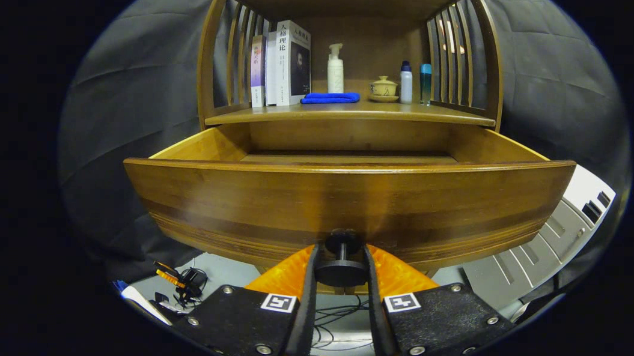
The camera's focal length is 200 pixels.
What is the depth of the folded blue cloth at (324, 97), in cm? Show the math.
Physical size ≈ 14.7 cm
Opposite edges: (301, 98), (360, 97)
Size in pixels = √((360 − 301)² + (98 − 97)²) = 59 px
Depth = focal length × physical size / size in pixels = 200 × 14.7 / 59 = 49.8 cm
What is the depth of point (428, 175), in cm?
12.1
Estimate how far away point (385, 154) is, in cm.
42.7
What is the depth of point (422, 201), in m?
0.13
